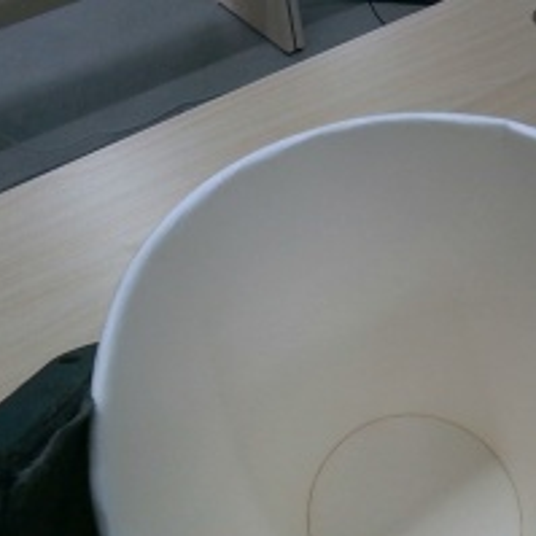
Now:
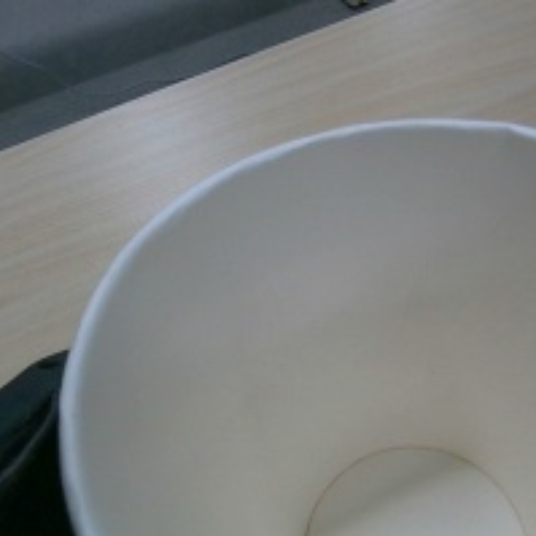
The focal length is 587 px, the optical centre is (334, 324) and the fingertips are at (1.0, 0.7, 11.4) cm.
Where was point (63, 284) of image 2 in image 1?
[12, 325]
